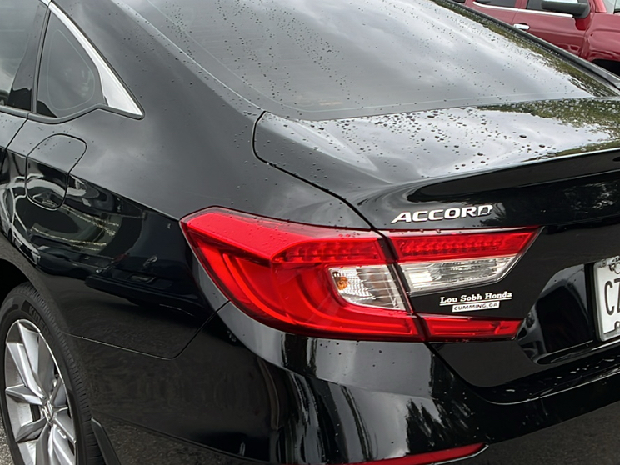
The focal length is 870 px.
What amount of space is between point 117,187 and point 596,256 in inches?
42.2

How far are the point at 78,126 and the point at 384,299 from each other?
1032mm

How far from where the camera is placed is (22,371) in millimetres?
2506

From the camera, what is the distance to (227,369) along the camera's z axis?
1.75 m

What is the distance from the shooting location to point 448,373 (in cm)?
171

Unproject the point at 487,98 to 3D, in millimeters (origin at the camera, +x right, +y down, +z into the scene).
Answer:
(468, -352, 2335)

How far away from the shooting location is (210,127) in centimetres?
196

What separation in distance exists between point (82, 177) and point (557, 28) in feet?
23.7

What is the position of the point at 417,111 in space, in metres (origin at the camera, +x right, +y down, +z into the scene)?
(0.26, -0.30, 2.18)

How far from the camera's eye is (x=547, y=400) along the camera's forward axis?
1.82 meters

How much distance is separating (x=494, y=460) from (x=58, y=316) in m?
1.11

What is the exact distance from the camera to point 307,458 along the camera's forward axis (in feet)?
5.54

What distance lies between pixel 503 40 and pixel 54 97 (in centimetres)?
146

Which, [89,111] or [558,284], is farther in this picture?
[89,111]

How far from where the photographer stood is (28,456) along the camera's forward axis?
2.56 m

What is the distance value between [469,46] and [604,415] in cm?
130

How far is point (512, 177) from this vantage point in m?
1.78

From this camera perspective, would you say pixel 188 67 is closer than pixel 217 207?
No

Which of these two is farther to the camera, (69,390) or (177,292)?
(69,390)

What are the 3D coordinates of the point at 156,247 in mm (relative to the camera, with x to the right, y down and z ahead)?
(-333, 32, 1881)

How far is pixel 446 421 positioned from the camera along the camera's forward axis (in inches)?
67.4
